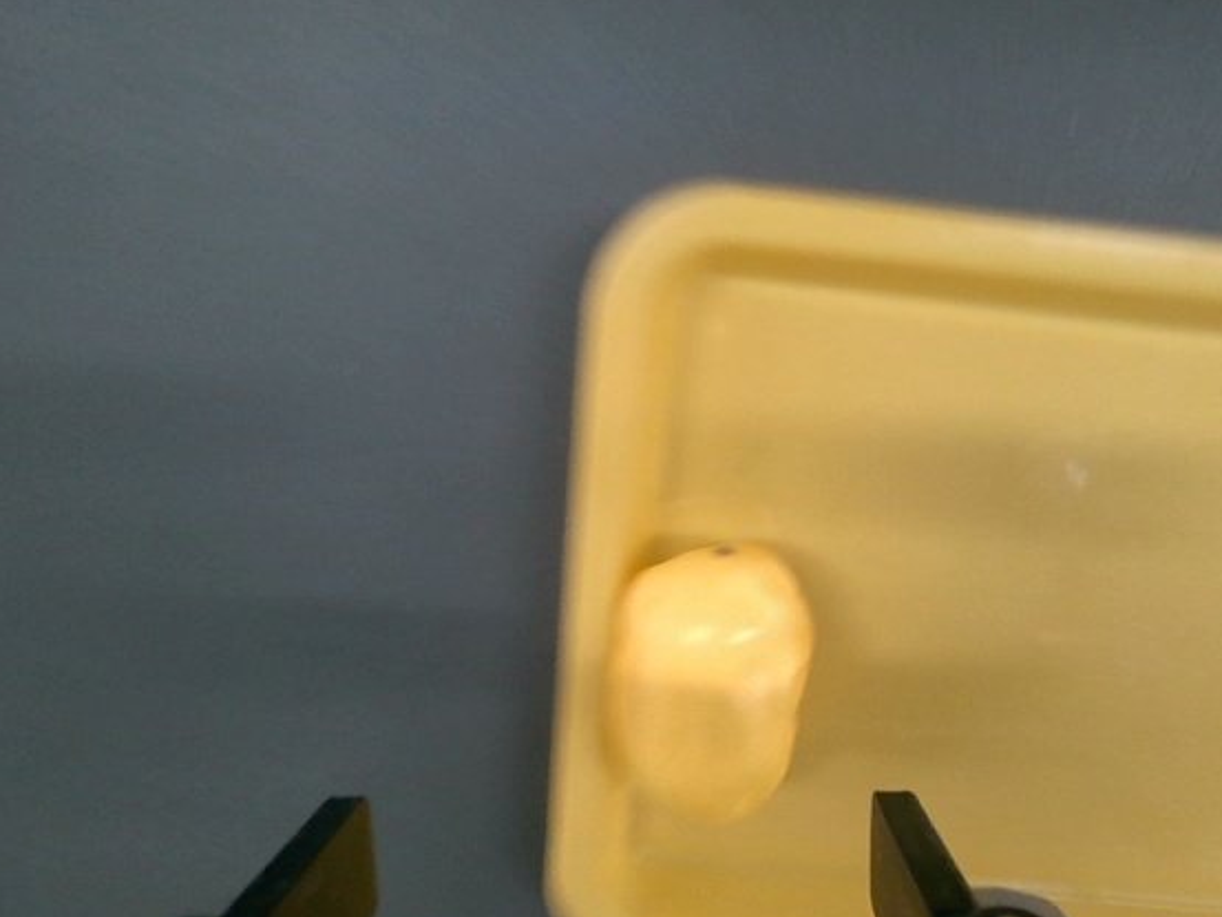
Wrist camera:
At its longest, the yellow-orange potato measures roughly 9 centimeters.
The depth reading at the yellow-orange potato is 25 centimeters.
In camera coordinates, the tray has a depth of 30 centimeters.
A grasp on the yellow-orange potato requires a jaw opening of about 6 centimeters.
